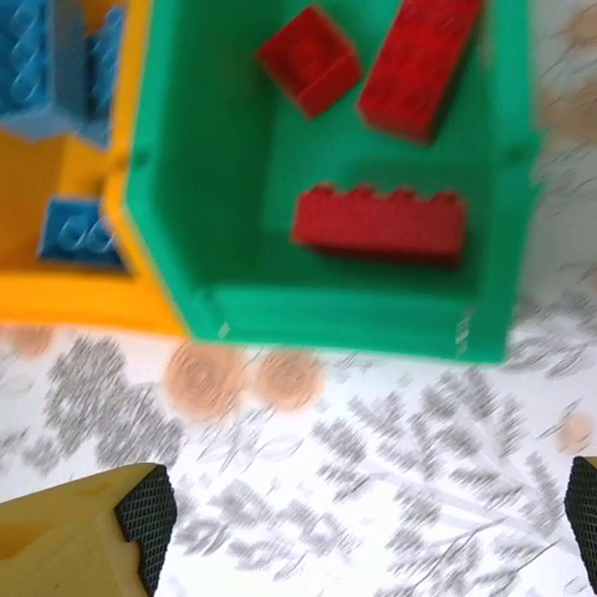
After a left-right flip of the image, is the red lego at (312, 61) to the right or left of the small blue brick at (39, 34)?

Left

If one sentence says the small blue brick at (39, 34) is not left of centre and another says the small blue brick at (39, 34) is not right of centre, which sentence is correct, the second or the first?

The second

